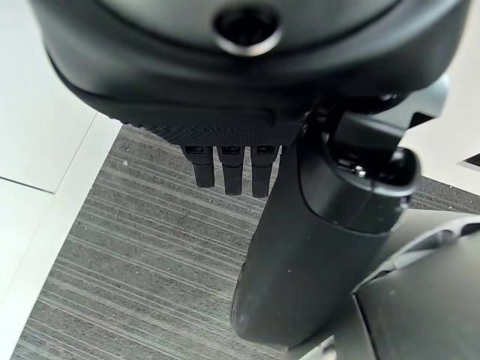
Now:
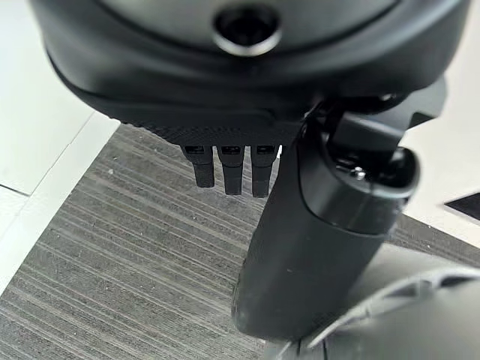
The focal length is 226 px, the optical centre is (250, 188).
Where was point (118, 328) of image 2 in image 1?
[151, 307]
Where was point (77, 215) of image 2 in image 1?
[101, 208]
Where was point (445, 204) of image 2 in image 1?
[465, 161]
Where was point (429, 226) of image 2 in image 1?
[450, 187]
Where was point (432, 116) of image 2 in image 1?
on the gripper
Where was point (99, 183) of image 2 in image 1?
[116, 175]
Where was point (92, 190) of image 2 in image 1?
[111, 182]
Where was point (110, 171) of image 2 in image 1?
[125, 162]
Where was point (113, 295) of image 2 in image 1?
[144, 278]
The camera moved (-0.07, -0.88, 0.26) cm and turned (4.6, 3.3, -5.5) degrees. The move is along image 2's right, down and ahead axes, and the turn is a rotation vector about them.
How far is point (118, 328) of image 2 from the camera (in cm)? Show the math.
Match in image 1: (151, 307)
Lens distortion: small
With the camera's turn undone = (151, 307) rotated by (-4.6, -3.3, 5.5) degrees = (117, 324)
Disparity in y = 324 - 328 = -4 px, too small to triangulate
Depth ≈ 46.6 cm
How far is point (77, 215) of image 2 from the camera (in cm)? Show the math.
Match in image 1: (101, 208)
Lens distortion: small
With the camera's turn undone = (101, 208) rotated by (-4.6, -3.3, 5.5) degrees = (78, 212)
Disparity in y = 212 - 215 = -3 px, too small to triangulate
Depth ≈ 51.2 cm
